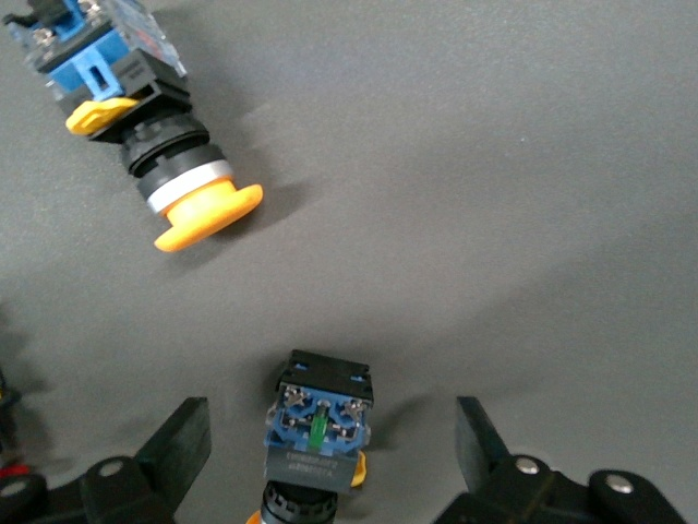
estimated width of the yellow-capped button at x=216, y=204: 1.4 cm
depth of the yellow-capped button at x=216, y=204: 13.0 cm
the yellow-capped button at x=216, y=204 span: 3.2 cm
